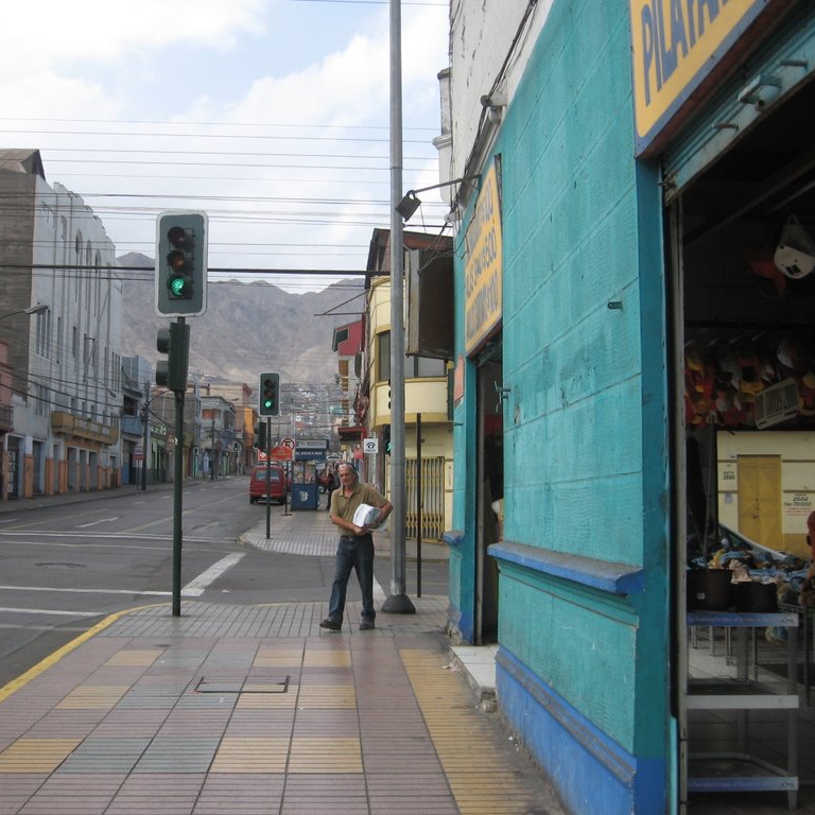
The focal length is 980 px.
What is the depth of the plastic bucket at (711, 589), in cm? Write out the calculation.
Edge pixels: (687, 589), (731, 589)
True size ≈ 20.2 cm
Size in the image = 731 − 687 = 44 px
Distance = focal length × true size / size in the image = 980 × 20.2 / 44 = 449.9 cm
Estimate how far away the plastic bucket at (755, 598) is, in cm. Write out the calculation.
Edge pixels: (734, 596), (777, 596)
True size ≈ 20.1 cm
Size in the image = 777 − 734 = 43 px
Distance = focal length × true size / size in the image = 980 × 20.1 / 43 = 458.1 cm
